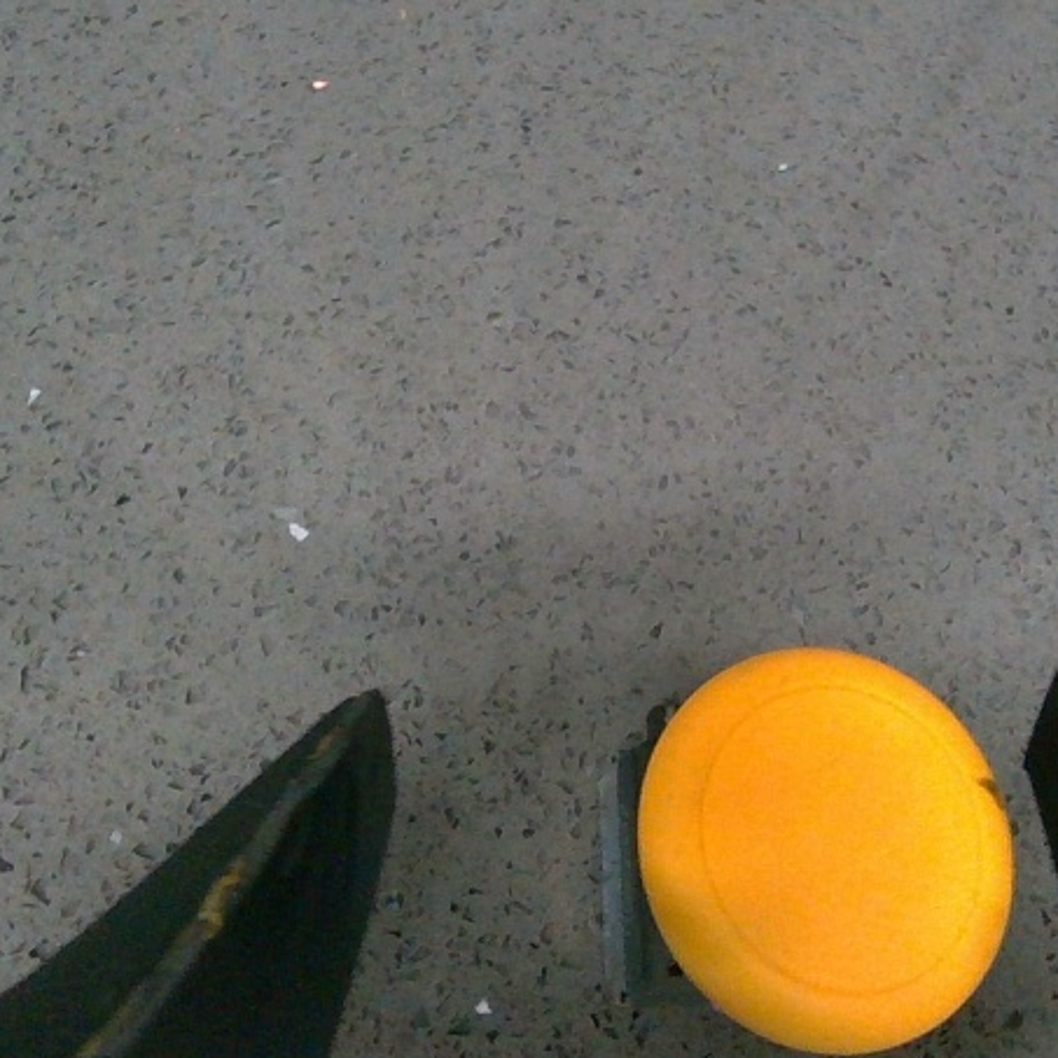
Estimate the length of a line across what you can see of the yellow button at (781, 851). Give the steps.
Physical size ≈ 3.7 cm
Opposite edges: (641, 851), (1010, 851)
Size in the image = 1010 - 641 = 369 px
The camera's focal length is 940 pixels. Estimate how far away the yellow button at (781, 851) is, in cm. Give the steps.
Distance = focal length × physical size / size in the image = 940 × 3.7 / 369 = 9.4 cm
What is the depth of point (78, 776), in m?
0.148
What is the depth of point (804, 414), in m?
0.196
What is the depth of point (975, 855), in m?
0.092
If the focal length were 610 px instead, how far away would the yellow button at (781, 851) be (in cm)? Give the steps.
Distance = focal length × physical size / size in the image = 610 × 3.7 / 369 = 6.1 cm
